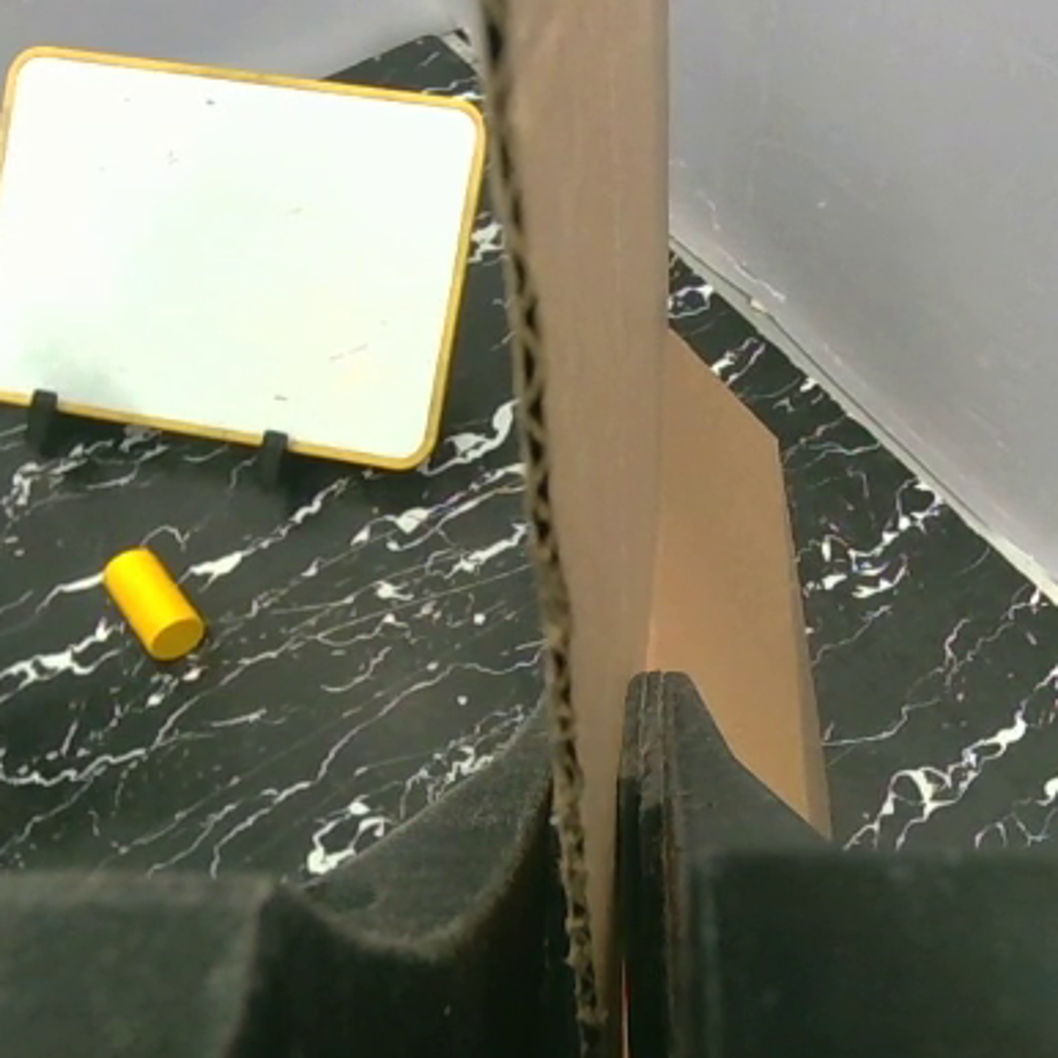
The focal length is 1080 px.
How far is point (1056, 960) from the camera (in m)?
0.039
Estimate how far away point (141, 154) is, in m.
0.630
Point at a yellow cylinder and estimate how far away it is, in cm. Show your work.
Location: (152, 604)
Edges: (120, 553), (186, 652)
Apparent size = √((186 - 120)² + (652 - 553)²) = 119 px
True size ≈ 6.5 cm
Distance = focal length × true size / apparent size = 1080 × 6.5 / 119 = 59.0 cm
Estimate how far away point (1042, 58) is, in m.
0.459
